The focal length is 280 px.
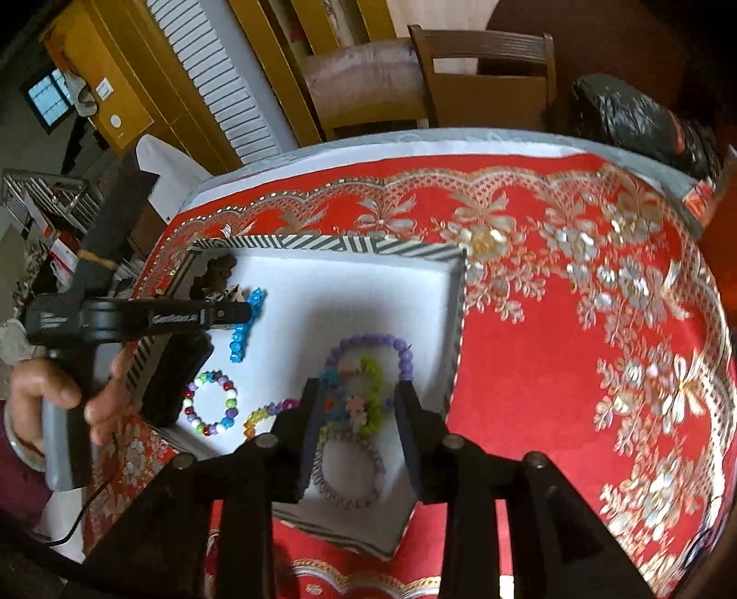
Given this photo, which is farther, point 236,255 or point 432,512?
point 236,255

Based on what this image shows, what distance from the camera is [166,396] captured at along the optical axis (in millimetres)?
230

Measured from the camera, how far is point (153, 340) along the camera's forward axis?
28.0 centimetres

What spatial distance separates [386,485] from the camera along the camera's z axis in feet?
0.553

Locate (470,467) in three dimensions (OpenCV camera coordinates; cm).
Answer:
(3.1, 4.2, 6.4)

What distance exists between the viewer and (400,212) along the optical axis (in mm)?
292

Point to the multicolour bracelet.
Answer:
(212,406)

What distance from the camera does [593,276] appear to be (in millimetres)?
197

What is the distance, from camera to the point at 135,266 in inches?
69.81

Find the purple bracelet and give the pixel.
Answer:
(369,340)

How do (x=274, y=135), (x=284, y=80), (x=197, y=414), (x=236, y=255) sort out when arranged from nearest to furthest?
(x=197, y=414) < (x=236, y=255) < (x=284, y=80) < (x=274, y=135)

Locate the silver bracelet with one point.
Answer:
(350, 470)

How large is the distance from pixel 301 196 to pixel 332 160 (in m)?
0.088

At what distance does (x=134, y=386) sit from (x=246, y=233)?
0.250 meters

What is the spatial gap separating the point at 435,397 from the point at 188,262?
32.9 cm

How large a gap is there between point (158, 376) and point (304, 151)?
0.421 m

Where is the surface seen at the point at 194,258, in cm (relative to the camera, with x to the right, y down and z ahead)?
(-21.4, -7.5, 32.4)

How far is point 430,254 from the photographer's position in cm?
22.3

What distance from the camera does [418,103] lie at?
0.628m

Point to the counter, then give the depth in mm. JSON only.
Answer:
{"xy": [576, 323], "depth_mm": 185}

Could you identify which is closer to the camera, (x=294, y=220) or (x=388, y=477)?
(x=388, y=477)
